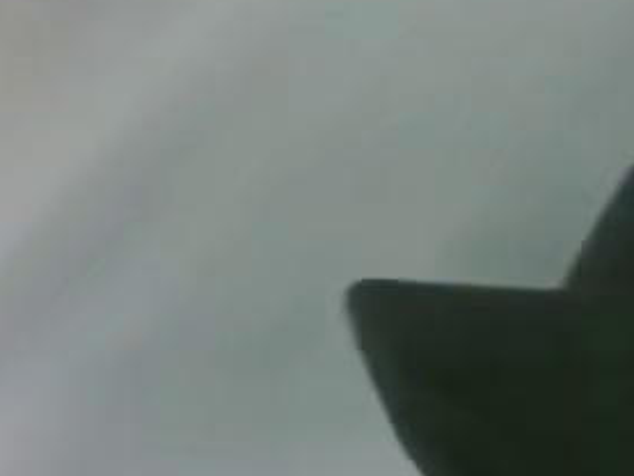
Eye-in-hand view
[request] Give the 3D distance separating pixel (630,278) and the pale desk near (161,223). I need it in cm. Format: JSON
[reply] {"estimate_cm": 16.9}
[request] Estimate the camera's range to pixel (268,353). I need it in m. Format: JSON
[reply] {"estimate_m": 0.388}
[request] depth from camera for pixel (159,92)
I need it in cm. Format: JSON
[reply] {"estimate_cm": 47.9}
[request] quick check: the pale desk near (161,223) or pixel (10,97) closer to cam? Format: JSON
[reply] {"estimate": "pale desk near (161,223)"}
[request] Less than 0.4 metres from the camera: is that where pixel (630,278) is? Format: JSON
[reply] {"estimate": true}
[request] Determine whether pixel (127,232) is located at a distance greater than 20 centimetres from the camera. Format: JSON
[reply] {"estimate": true}
